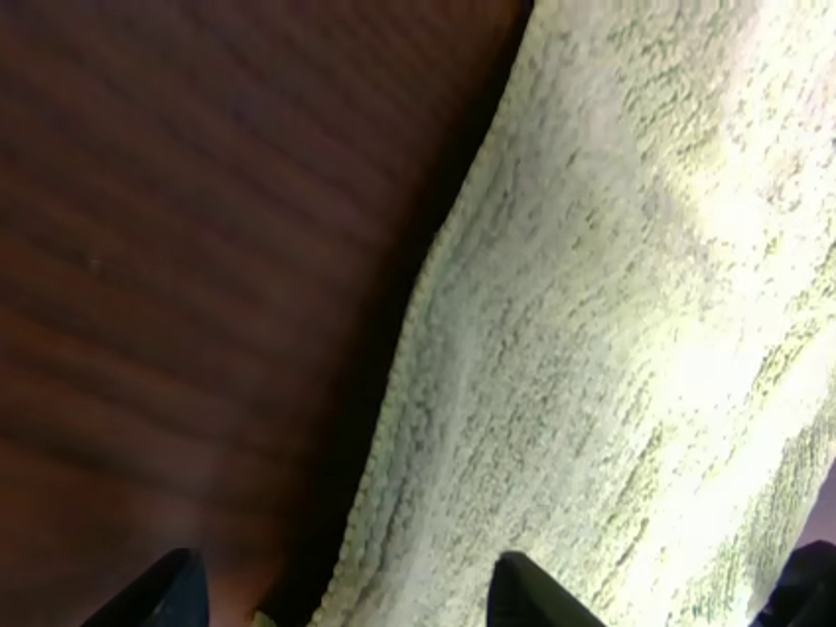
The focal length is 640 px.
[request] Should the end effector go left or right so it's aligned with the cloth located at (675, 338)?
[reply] Right.
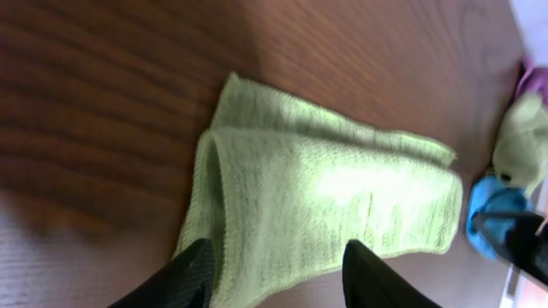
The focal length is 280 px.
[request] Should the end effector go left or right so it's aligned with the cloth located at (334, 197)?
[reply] Right.
